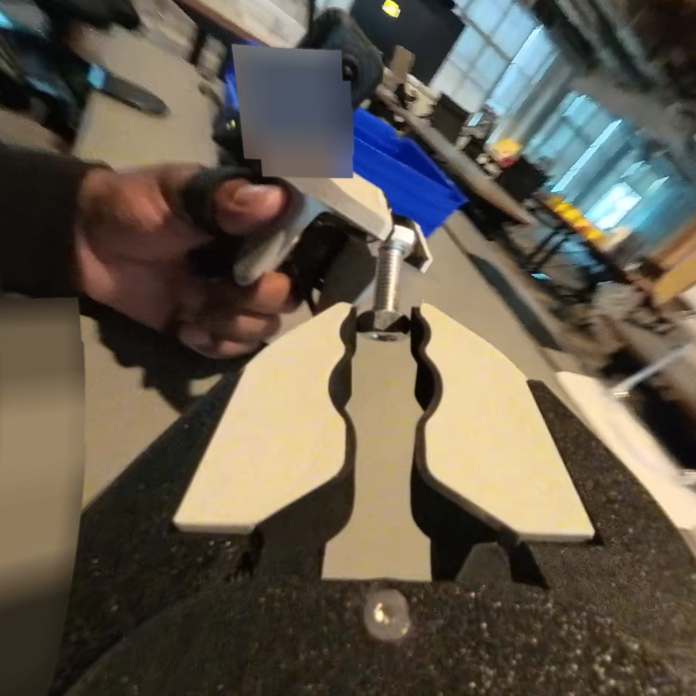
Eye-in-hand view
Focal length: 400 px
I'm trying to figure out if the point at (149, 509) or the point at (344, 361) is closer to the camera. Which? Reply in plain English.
From the camera's viewpoint, the closer of the point at (149, 509) and the point at (344, 361) is the point at (149, 509).
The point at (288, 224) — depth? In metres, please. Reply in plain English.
The point at (288, 224) sits 0.148 m from the camera.
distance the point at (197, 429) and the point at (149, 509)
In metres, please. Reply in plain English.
The actual distance between the point at (197, 429) and the point at (149, 509) is close to 0.017 m.
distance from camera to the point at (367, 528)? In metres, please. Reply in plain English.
From the lens, the point at (367, 528) is about 0.226 m away.
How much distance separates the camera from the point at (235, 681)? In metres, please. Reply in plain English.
The point at (235, 681) is at a depth of 0.046 m.
